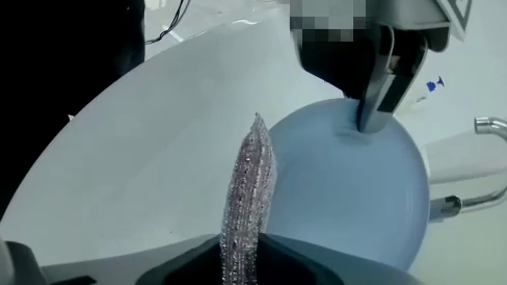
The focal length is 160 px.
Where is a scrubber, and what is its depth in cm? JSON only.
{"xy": [245, 202], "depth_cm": 8.8}
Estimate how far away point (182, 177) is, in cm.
20.6
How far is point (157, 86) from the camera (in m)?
0.170
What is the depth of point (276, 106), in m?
0.311
